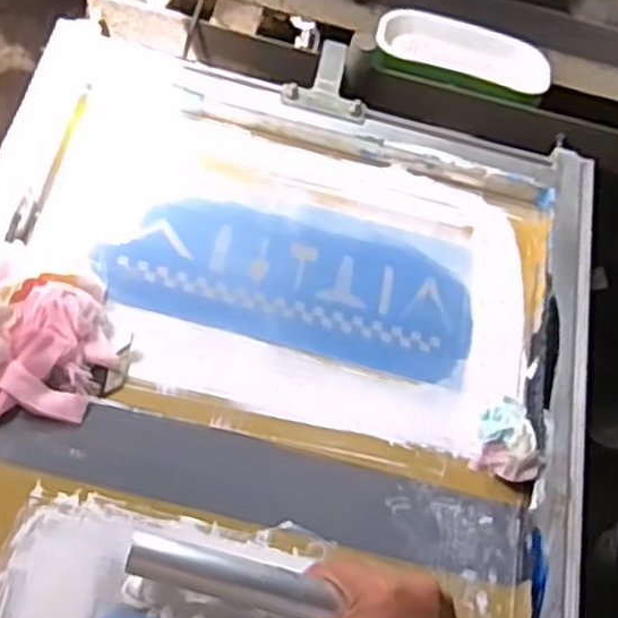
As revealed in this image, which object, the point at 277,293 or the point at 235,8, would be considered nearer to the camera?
the point at 277,293

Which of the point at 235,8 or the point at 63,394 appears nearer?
the point at 63,394

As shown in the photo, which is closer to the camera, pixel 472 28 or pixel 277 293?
pixel 277 293

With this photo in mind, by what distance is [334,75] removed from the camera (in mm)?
893

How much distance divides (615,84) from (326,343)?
0.534m

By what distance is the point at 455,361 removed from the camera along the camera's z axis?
772 millimetres

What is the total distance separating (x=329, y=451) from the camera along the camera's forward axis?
69.8cm

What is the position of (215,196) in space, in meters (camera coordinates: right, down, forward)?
(-0.089, -0.104, 0.819)

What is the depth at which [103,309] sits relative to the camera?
697mm

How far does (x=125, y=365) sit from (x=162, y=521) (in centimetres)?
13.4

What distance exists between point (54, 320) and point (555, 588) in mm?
435

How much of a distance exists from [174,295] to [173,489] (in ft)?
0.580

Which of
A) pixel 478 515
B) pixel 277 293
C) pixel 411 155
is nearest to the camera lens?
pixel 478 515

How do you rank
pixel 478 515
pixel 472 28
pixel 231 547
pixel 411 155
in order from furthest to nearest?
pixel 472 28
pixel 411 155
pixel 478 515
pixel 231 547

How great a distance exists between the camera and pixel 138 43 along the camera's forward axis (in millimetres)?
884

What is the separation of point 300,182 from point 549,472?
1.159 feet

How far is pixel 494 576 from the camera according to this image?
67.1cm

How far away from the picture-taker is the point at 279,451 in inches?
27.29

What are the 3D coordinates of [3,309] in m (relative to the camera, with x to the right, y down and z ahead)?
(-0.234, 0.000, 0.645)

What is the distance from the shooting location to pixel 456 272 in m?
0.827

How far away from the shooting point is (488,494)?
718mm

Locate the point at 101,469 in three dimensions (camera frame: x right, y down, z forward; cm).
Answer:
(-16.2, 12.5, 65.2)

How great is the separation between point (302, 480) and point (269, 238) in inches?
9.40
